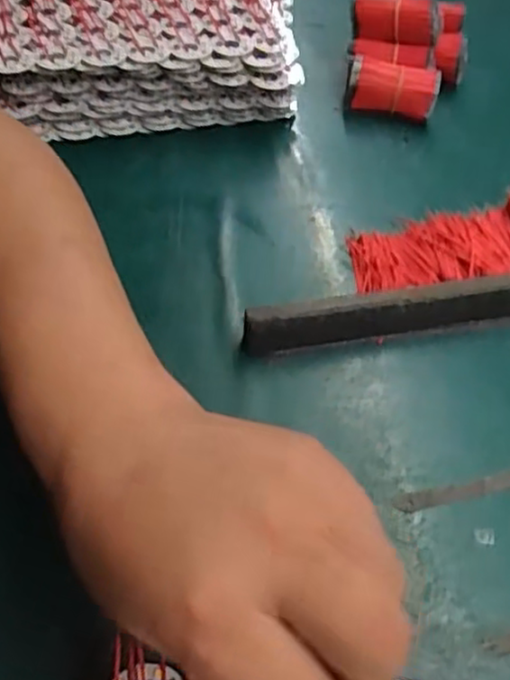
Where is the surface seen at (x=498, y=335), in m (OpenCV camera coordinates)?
(0.146, -0.002, 0.413)

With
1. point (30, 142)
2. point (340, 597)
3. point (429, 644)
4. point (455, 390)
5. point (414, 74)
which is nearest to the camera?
point (340, 597)

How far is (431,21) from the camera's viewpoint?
1.848ft

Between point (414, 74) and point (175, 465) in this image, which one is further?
point (414, 74)

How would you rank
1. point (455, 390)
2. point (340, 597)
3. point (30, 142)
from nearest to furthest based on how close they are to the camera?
point (340, 597) < point (30, 142) < point (455, 390)

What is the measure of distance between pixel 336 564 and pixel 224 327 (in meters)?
0.23

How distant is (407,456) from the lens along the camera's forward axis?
0.35 m

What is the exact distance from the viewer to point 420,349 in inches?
15.91

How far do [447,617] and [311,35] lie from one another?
54.2 cm

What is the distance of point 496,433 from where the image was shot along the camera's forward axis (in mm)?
359

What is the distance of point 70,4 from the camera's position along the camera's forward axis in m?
0.54

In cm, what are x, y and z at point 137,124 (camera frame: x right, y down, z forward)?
(-8.7, -16.0, 52.5)

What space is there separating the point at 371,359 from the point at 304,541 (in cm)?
21.8

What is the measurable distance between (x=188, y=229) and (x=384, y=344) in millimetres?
150

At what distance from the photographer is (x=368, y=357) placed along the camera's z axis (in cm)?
39.8

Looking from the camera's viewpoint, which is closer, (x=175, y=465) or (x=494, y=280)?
(x=175, y=465)

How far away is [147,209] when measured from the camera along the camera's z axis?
468 millimetres

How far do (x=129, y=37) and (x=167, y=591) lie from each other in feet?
1.44

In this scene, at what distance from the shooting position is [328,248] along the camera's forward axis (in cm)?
45.4

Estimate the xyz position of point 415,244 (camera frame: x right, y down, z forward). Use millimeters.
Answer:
(104, -61, 448)

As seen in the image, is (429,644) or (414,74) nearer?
(429,644)

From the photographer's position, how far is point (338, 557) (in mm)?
191
